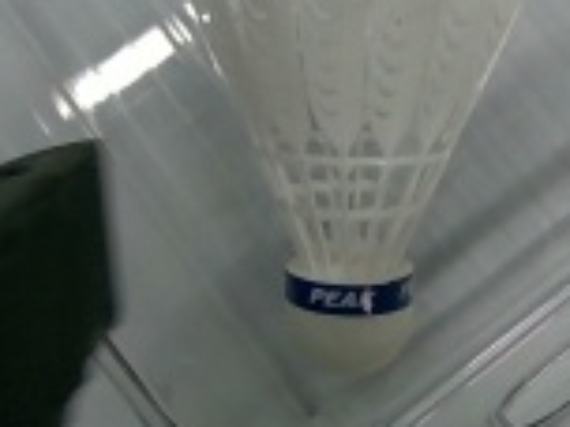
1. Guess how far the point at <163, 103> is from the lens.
The point at <163, 103> sits about 18.9 centimetres away.
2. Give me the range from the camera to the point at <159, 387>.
About 18.7 centimetres.
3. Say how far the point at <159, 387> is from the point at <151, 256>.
The distance is about 2.9 centimetres.
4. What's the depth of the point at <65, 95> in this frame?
Around 19.1 centimetres.
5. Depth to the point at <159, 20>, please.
Its depth is about 19.0 centimetres.
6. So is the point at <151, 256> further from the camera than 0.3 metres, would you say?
No.
